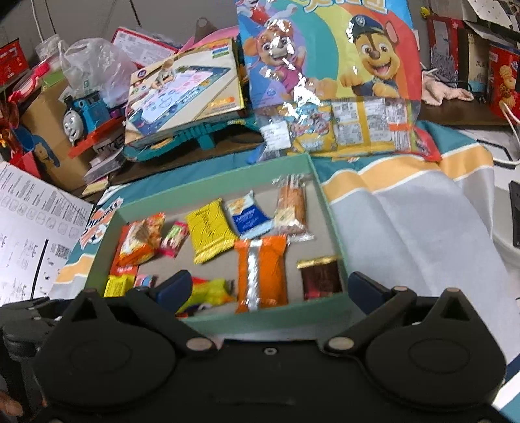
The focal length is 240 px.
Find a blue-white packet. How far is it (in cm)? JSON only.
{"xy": [250, 221], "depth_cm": 34.7}
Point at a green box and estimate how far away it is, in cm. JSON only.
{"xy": [322, 318], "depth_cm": 22.9}
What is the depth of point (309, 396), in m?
0.04
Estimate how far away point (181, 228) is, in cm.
37.9
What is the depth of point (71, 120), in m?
0.48
